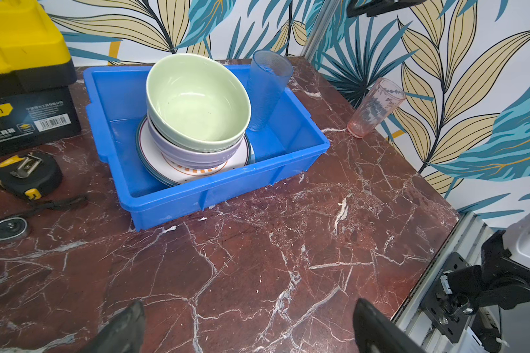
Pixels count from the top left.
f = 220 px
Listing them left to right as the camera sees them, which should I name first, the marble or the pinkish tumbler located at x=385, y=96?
the marble
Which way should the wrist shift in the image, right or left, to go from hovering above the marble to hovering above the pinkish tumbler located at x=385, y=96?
right
